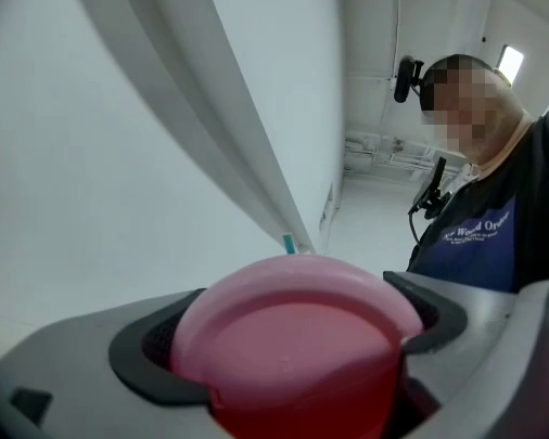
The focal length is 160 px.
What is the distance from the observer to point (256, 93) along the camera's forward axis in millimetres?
344

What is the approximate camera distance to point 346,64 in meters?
1.14

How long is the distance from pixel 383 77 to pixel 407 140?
3.456ft

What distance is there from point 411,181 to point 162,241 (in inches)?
135.85

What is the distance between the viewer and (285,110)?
48.9 cm

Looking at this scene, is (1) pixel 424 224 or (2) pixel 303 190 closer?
(2) pixel 303 190

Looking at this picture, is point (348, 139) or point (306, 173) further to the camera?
point (348, 139)

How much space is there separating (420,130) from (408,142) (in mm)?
245

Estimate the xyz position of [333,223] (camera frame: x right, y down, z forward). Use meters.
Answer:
(0.955, 0.084, 2.548)

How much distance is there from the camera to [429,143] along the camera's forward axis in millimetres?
1517

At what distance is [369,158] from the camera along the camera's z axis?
2.23m

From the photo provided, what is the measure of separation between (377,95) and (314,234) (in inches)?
68.07

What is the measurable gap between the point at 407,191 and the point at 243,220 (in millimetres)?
2943

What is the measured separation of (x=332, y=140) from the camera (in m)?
1.30

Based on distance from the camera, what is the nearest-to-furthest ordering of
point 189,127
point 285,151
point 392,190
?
point 189,127 < point 285,151 < point 392,190

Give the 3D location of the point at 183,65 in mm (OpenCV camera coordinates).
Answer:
(-255, -388, 294)

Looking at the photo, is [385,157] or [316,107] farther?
[385,157]

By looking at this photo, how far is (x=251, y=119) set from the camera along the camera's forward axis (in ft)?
1.36

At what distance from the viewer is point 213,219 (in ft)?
1.97

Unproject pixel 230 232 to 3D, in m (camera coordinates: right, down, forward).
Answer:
(-0.191, 0.058, 0.714)

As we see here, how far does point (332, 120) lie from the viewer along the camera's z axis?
3.682 ft

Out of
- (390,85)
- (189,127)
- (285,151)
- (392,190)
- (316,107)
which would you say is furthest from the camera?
(392,190)

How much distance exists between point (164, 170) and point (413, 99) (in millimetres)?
2476
